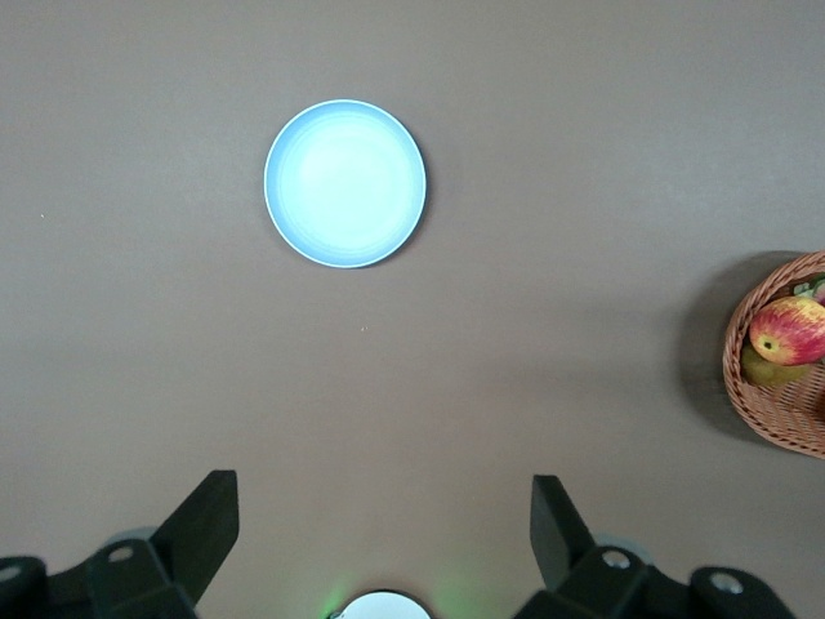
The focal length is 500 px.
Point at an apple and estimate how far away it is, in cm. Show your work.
Pixel: (786, 332)
Opposite edges: (786, 297), (786, 365)
Size in the image = 365 - 297 = 68 px
Physical size ≈ 7.3 cm
Distance from the camera = focal length × physical size / size in the image = 500 × 7.3 / 68 = 53.7 cm
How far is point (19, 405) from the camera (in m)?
0.708
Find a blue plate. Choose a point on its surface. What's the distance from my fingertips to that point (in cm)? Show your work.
Where the fingertips would meet: pixel (385, 504), depth ≈ 16.4 cm
Blue plate: pixel (344, 181), depth ≈ 62.1 cm
Forward = object depth - fingertip depth = 62.1 - 16.4 = 45.7 cm
Right of the fingertips ≈ -7.9 cm
Down from the fingertips ≈ -22.9 cm
Straight-line distance = √(forward² + right² + down²) = √(45.7² + (-7.9)² + (-22.9)²) = 51.7 cm
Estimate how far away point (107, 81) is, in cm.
62.2
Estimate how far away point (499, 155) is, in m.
0.610
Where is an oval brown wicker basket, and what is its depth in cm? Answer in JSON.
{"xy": [786, 415], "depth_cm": 62.0}
